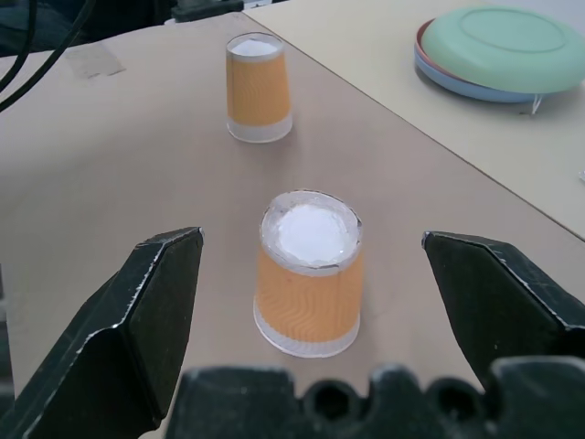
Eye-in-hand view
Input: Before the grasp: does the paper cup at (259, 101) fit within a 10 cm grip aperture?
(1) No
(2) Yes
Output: 2
